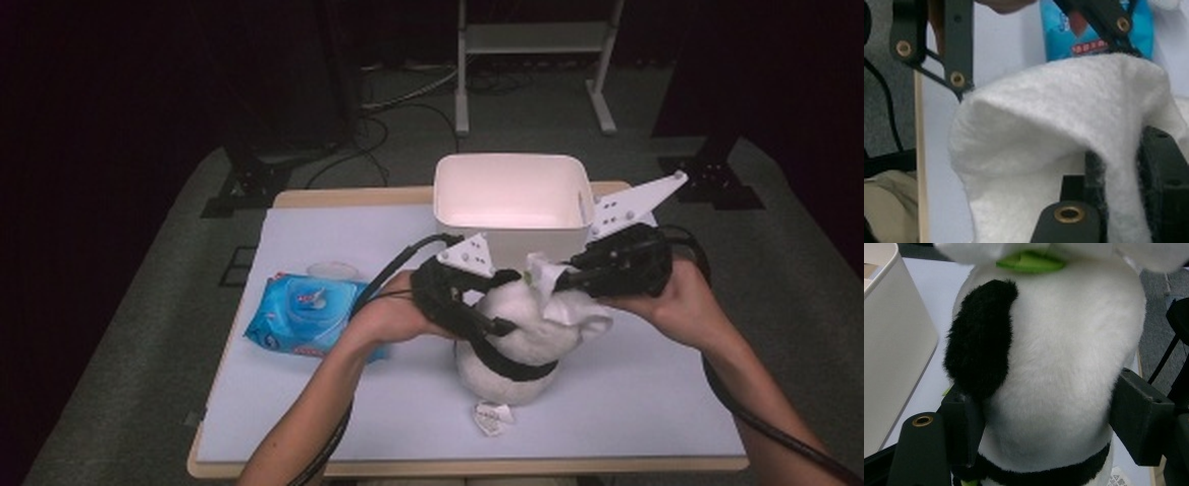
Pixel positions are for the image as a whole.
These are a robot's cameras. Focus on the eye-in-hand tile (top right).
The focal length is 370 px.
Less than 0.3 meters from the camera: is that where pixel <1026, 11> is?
no

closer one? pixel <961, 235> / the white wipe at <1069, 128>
the white wipe at <1069, 128>

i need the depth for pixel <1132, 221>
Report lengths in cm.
7.6 centimeters

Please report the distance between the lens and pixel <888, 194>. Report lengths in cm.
46.5 centimeters

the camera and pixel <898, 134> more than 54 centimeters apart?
yes

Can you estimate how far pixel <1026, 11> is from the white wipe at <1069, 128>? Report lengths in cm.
44.9 centimeters

